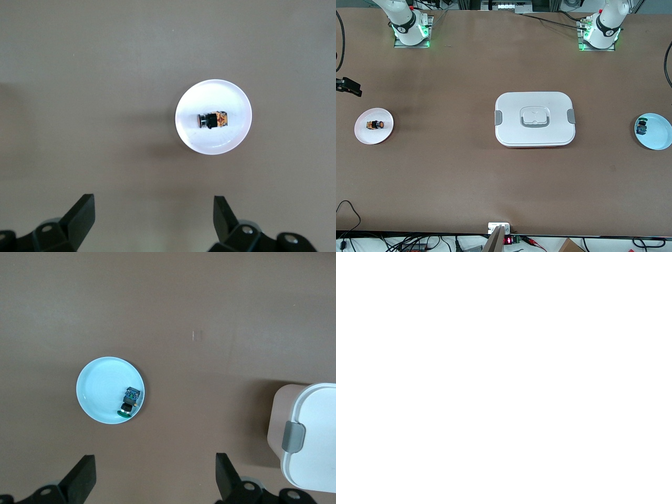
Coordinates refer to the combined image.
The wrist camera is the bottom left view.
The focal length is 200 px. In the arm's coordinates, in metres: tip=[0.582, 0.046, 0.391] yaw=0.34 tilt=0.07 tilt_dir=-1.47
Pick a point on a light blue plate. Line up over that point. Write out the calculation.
Light blue plate: pixel (96, 385)
Going straight down, the gripper lands at: (168, 380)
Gap right in the image ≈ -0.197 m
Gap up in the image ≈ -0.012 m
Image right, in the arm's axes = (cos(yaw), sin(yaw)) = (cos(0.34), sin(0.34)) = (0.943, 0.333)
Image up, in the arm's axes = (-sin(yaw), cos(yaw)) = (-0.333, 0.943)
Move = gap right · image right + gap up · image up = -0.197 · (0.943, 0.333) + (-0.012) · (-0.333, 0.943) = (-0.182, -0.077) m
Goal = tip + move = (0.582, 0.046) + (-0.182, -0.077) = (0.400, -0.031) m
Distance to move = √((-0.182)² + (-0.077)²) = 0.198 m
Lined up to begin with (within 0.02 m)? 0.198 ≥ 0.02, so no
